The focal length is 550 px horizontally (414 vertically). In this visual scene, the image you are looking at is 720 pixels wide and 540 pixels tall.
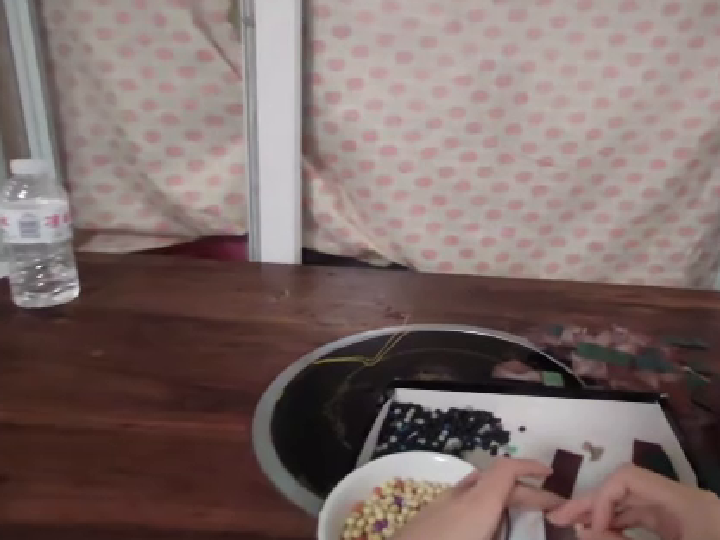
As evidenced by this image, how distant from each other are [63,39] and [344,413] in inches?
32.93

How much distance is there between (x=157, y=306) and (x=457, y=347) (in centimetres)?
37.6

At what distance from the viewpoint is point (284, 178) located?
0.830 metres

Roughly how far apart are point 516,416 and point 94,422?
350 mm

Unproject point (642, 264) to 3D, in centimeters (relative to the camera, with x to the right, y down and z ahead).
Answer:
(48.0, -0.4, 87.3)

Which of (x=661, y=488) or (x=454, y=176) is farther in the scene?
(x=454, y=176)

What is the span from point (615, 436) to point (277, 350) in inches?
13.83

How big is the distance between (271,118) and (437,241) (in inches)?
14.10

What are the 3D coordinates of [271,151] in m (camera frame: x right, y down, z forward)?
(-0.126, -0.227, 0.803)

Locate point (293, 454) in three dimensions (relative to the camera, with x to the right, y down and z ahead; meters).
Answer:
(-0.045, 0.185, 0.490)

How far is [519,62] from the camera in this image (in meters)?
0.705

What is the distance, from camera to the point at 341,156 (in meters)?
0.841

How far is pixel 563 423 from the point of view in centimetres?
48.1

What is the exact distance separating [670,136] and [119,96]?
2.722ft

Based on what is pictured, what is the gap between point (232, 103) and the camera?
2.711 ft

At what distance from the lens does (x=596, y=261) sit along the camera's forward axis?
2.872 ft

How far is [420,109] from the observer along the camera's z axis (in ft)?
2.510

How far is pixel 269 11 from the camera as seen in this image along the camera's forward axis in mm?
684

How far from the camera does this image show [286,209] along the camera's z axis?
0.860m
